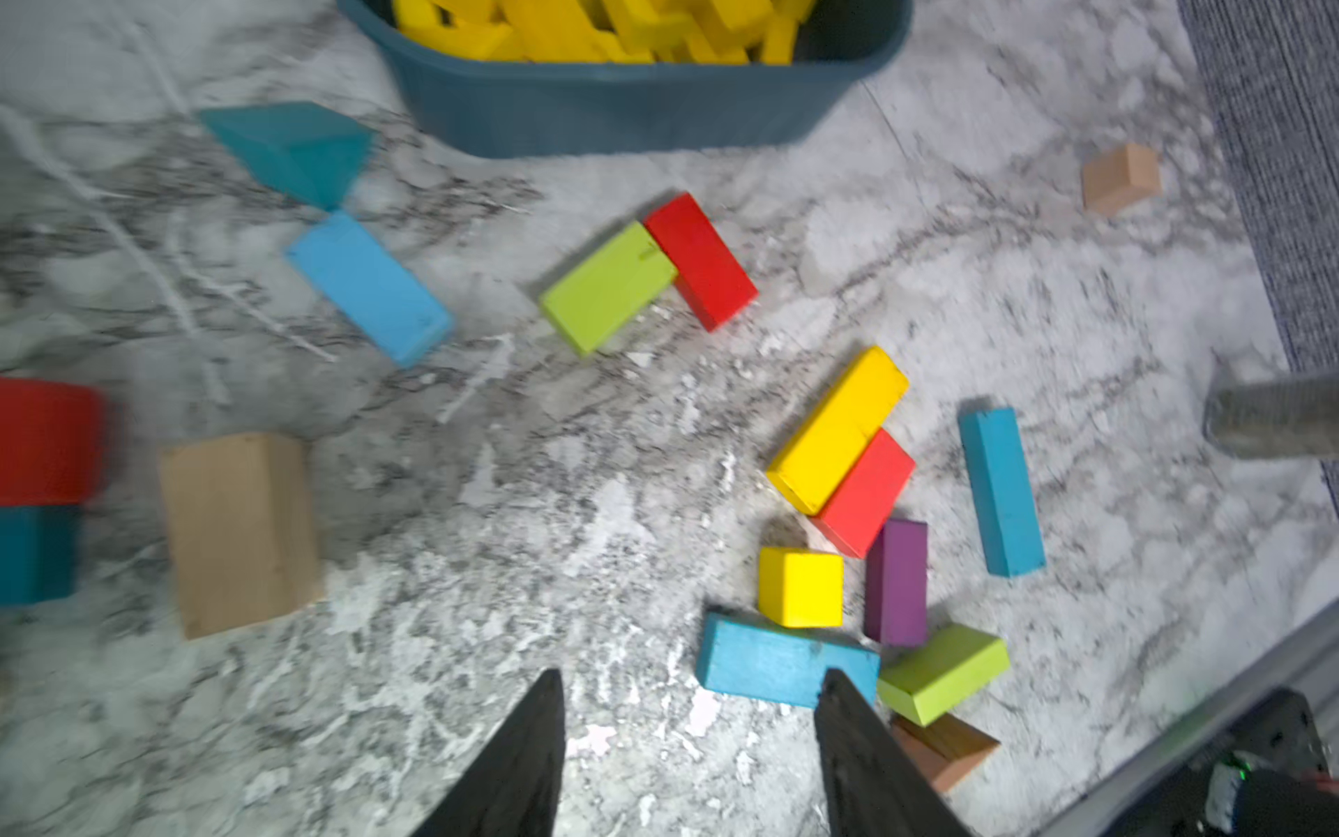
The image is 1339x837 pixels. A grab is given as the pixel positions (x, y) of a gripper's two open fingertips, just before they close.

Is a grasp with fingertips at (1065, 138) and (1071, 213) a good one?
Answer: No

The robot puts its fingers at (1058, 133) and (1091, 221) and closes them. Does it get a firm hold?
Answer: No

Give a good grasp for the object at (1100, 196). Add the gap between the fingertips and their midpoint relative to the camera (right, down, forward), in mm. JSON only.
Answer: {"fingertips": [[1091, 145], [1128, 229]], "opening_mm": 59, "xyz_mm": [293, -155, 322]}

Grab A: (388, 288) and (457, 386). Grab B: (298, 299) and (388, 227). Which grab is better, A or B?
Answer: B

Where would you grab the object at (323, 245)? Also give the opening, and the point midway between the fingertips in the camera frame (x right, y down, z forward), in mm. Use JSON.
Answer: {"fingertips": [[329, 339], [427, 255]], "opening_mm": 50, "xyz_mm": [-126, -50, 193]}

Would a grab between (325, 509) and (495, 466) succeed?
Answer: No

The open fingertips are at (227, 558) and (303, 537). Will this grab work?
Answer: No

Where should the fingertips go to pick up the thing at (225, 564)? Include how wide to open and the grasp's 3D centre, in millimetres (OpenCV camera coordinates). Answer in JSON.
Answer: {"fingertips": [[183, 438], [332, 621]], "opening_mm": 81, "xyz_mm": [-156, 36, 171]}

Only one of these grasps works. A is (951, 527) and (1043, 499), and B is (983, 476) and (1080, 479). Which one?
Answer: A

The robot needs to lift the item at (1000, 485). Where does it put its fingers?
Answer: [[950, 505], [1035, 472]]

